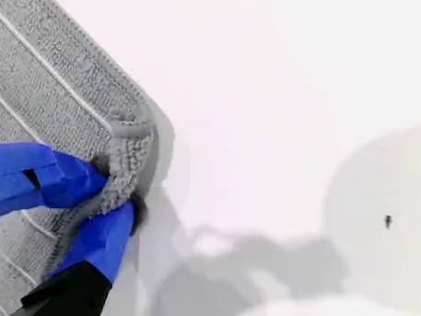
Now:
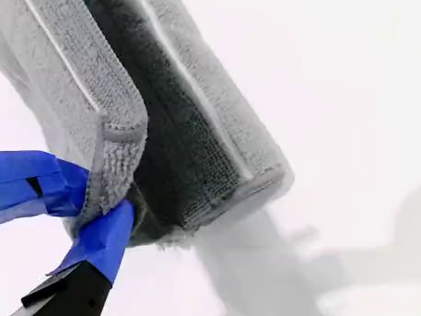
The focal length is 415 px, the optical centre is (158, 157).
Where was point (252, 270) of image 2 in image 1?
out of view
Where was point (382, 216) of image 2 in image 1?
out of view
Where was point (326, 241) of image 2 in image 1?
out of view
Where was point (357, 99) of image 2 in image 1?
out of view
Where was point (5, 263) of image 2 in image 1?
out of view
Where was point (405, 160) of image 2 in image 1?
out of view
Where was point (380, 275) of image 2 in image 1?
out of view
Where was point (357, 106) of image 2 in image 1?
out of view
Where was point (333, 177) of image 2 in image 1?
out of view
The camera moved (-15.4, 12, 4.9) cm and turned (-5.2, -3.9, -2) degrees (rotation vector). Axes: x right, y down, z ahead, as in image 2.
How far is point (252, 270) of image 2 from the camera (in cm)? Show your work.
Same point in image 1: out of view, so can't triangulate
Depth by eye ~ 21.3 cm
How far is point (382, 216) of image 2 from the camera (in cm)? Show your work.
Same point in image 1: out of view, so can't triangulate
Depth by eye ~ 17.5 cm
